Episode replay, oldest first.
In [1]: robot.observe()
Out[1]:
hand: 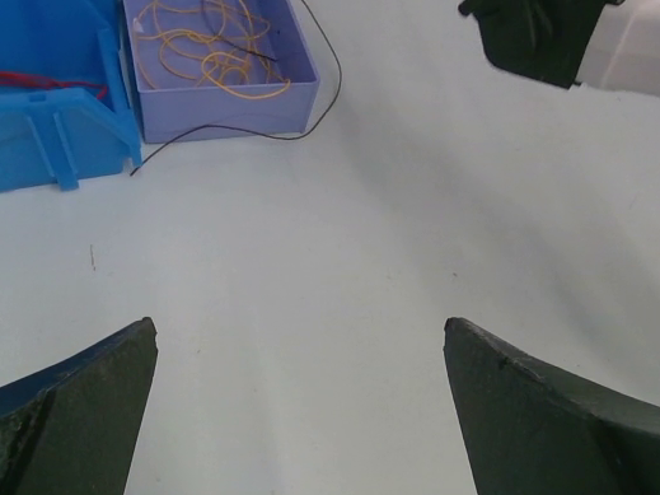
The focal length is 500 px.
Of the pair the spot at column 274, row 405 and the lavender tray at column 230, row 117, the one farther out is the lavender tray at column 230, row 117.
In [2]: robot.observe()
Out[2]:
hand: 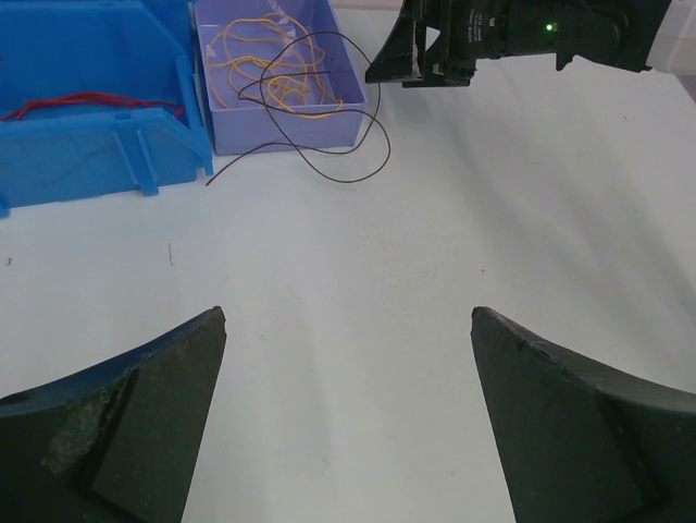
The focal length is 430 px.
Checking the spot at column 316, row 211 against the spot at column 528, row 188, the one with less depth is the spot at column 316, row 211.
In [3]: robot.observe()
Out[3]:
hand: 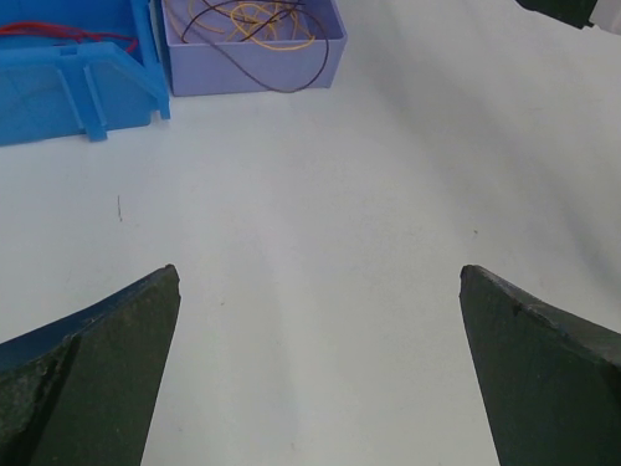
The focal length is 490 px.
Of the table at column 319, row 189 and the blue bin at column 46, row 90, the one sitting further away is the table.
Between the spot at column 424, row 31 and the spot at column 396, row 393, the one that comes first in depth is the spot at column 396, row 393.
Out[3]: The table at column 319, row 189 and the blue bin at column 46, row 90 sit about 9.6 inches from each other.
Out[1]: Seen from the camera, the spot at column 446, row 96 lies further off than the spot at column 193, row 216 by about 6.5 inches.
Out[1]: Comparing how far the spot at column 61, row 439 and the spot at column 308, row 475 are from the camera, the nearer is the spot at column 61, row 439.
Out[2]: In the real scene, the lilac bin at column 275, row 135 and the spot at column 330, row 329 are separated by 8.7 inches, point to point.
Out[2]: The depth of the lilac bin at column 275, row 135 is 18.5 inches.
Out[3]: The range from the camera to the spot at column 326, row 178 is 18.7 inches.
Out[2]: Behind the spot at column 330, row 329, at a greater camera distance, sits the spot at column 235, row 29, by 5.8 inches.
